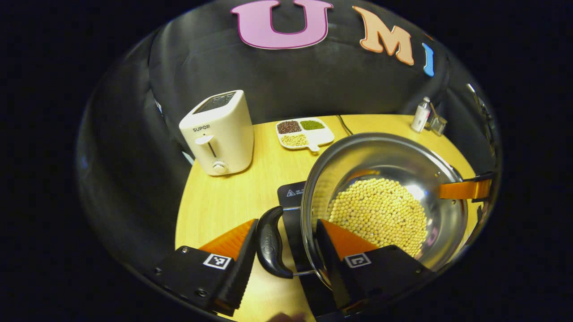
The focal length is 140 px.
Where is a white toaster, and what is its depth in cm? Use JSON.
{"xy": [220, 134], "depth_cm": 22.3}
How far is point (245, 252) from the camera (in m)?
0.080
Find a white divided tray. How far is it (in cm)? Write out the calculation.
Position in the image: (306, 134)
Endpoints: (277, 135), (333, 135)
Size in pixels = 333 − 277 = 56 px
Real size ≈ 15.7 cm
Distance = focal length × real size / size in pixels = 140 × 15.7 / 56 = 39.2 cm
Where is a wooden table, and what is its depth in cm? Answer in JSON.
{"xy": [223, 201], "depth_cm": 25.5}
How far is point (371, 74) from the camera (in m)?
0.343
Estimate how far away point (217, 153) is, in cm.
24.9
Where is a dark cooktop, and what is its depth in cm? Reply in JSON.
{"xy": [291, 192], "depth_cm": 21.3}
